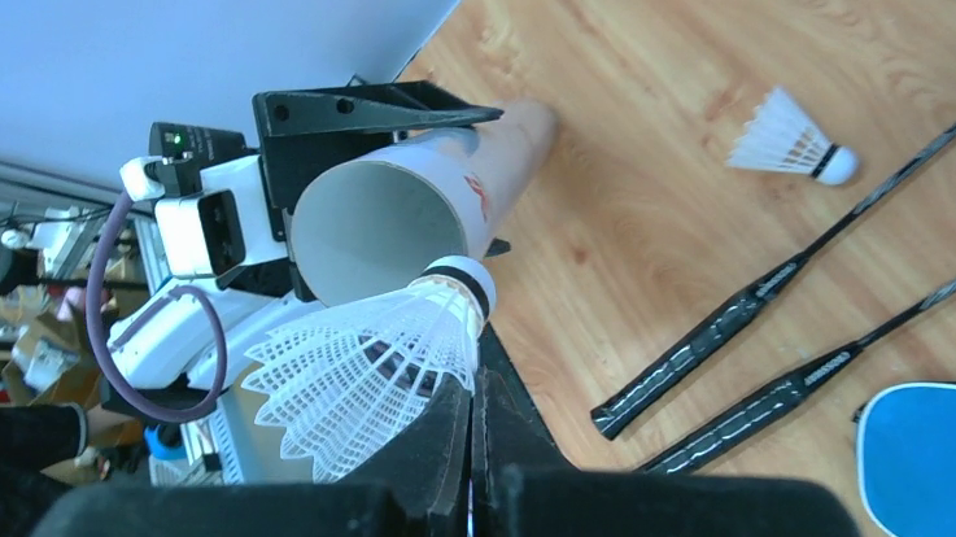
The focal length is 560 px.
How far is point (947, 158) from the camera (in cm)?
36.4
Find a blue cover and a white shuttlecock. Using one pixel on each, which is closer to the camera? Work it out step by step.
Blue cover: pixel (941, 448), depth: about 33.6 cm
White shuttlecock: pixel (785, 145), depth: about 38.9 cm
Compare the depths: 33.6 < 38.9
Closer: blue cover
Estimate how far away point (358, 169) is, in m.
0.195
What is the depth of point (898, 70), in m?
0.385
